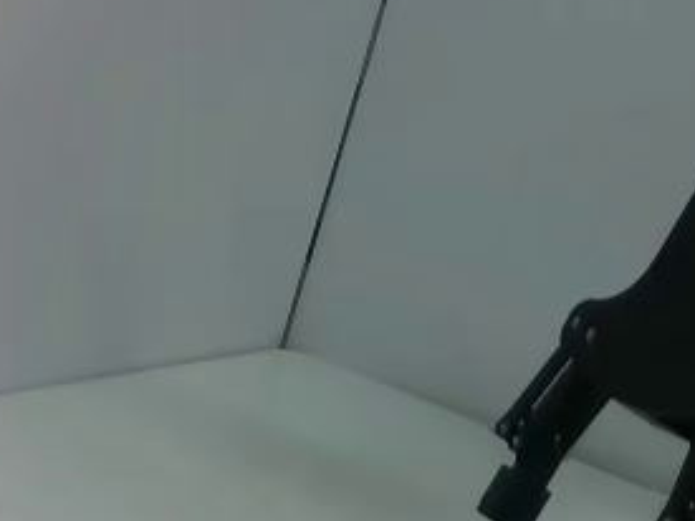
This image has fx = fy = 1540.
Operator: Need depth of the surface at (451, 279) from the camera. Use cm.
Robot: 96.5 cm.
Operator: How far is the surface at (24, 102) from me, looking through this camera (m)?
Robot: 0.667 m.
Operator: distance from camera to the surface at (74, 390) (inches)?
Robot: 29.9 in.
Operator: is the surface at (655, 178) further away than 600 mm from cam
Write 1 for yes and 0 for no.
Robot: 1
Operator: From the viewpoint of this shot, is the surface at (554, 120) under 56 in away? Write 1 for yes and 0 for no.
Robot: 1
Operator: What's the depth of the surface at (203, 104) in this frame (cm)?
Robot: 80.5 cm.
